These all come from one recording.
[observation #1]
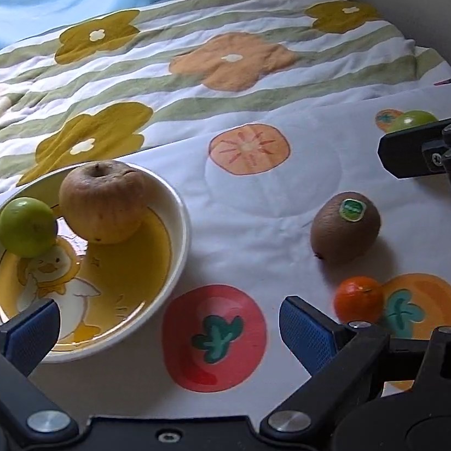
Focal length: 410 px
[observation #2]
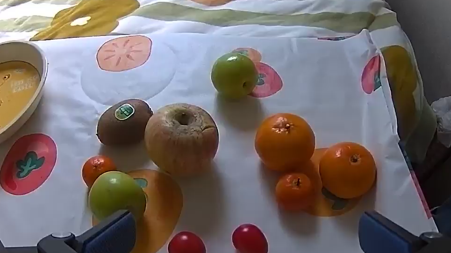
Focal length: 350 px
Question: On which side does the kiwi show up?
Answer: left

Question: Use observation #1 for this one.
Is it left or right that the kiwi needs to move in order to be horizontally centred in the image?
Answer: left

